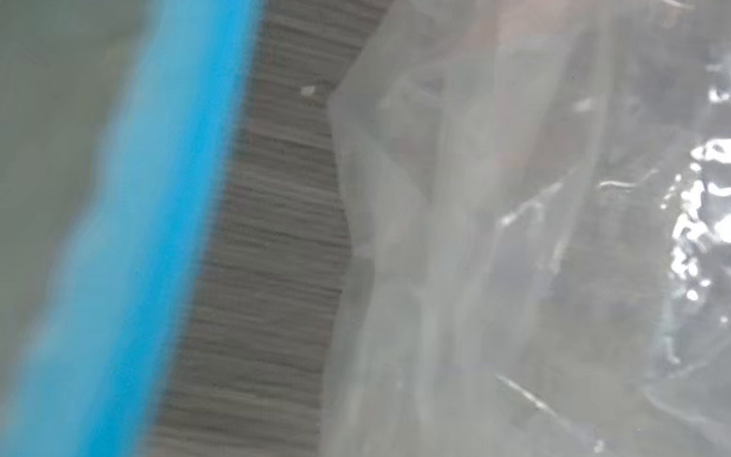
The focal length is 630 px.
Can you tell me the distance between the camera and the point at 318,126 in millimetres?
145

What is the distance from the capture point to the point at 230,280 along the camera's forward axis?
147 millimetres

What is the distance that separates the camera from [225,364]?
14.9cm

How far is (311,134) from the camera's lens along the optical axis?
0.145 m

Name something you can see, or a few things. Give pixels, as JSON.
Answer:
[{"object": "blue zip strip", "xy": [159, 141]}]
